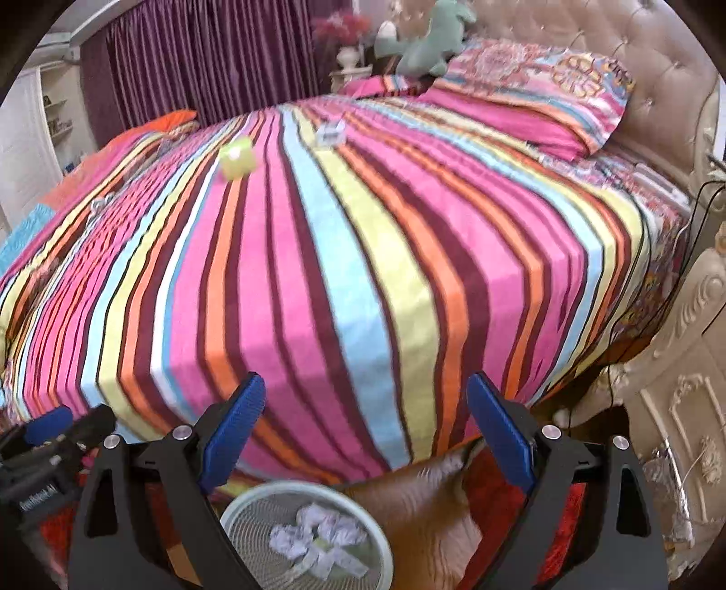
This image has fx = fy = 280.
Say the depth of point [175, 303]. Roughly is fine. Close to 0.19 m.
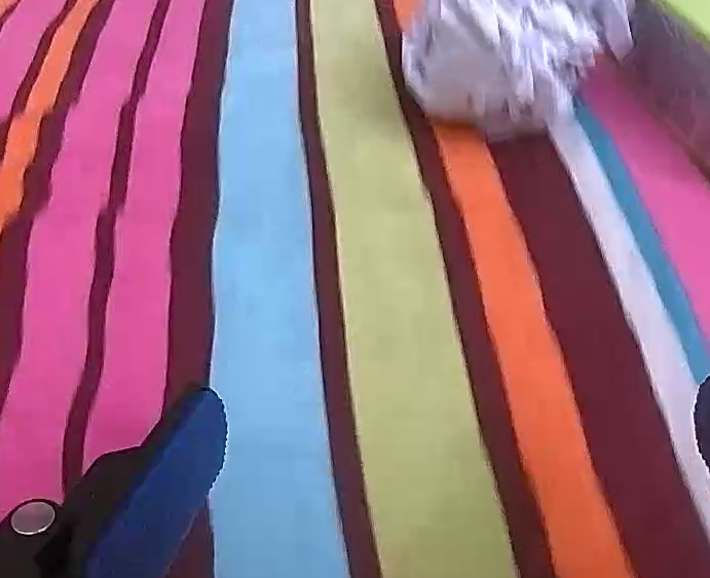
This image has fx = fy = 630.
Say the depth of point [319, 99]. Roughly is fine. Close to 0.23 m.
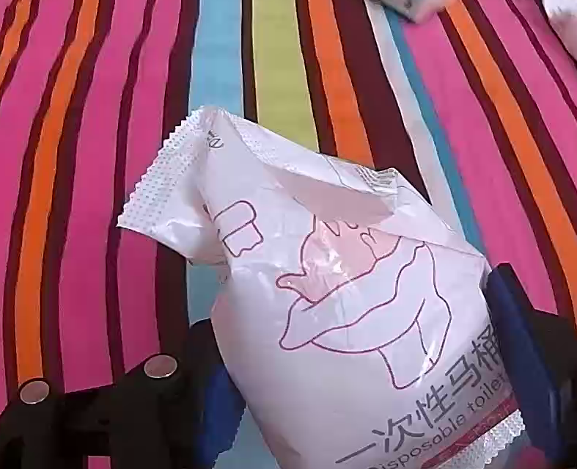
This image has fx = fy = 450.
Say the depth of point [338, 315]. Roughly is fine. Close to 0.08 m.
